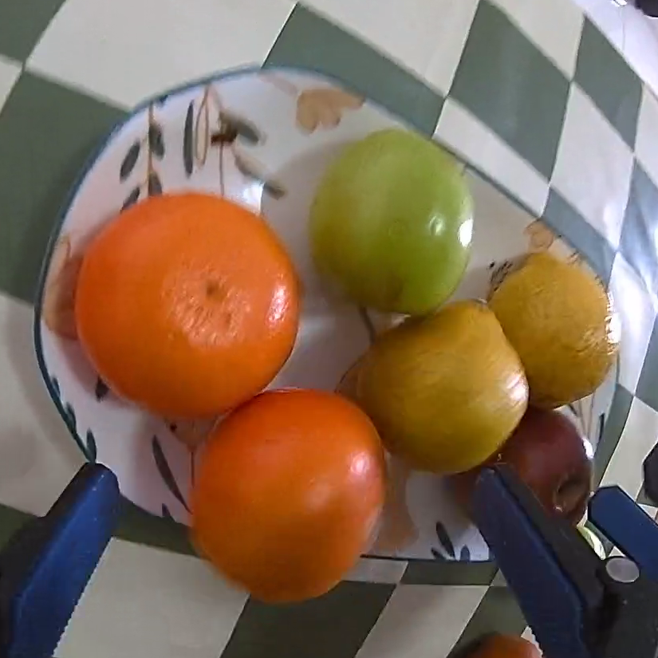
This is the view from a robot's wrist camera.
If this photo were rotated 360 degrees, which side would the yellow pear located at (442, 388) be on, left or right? right
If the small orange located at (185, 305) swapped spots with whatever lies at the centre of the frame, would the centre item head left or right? left
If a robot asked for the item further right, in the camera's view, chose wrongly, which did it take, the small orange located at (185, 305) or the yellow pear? the small orange
